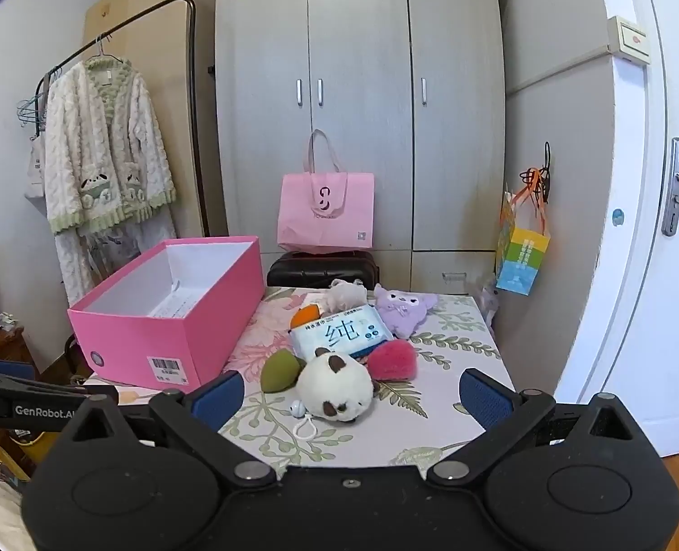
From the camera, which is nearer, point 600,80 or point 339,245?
point 600,80

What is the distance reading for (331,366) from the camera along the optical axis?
319mm

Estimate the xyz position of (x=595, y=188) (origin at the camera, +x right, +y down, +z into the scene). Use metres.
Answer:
(0.533, -0.195, 0.546)

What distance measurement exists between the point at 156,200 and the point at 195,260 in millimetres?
754

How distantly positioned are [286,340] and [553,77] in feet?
3.088

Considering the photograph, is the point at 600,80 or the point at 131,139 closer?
the point at 600,80

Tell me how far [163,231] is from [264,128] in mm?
622

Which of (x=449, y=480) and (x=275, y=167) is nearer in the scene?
(x=449, y=480)

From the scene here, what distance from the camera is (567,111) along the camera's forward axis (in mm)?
629

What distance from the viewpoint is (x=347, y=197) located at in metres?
1.076

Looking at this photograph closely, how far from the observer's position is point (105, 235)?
1.346m

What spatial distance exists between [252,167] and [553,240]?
1.001m

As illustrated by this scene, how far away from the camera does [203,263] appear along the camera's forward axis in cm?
60.2

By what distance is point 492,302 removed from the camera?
3.829 feet

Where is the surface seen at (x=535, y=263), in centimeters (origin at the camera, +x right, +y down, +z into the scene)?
(50.7, -3.9, 77.7)

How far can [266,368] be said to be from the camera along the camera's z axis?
380 mm

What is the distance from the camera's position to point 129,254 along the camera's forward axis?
1.422m

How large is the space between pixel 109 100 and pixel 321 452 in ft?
4.250

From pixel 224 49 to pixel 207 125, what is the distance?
38.0 cm

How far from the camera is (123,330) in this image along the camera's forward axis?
333 millimetres

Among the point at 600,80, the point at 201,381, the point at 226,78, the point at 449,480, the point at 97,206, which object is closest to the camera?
the point at 449,480

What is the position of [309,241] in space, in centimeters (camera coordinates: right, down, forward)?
(-9.5, -10.9, 108.9)

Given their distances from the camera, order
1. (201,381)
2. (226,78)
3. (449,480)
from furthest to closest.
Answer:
1. (226,78)
2. (201,381)
3. (449,480)
